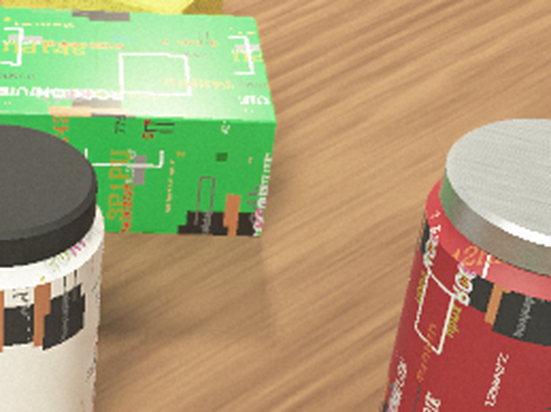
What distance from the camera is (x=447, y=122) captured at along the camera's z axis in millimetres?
762

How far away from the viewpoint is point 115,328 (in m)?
0.593

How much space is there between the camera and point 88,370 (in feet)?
1.681

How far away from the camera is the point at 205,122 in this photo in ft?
2.029

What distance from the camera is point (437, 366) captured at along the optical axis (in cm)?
49.5
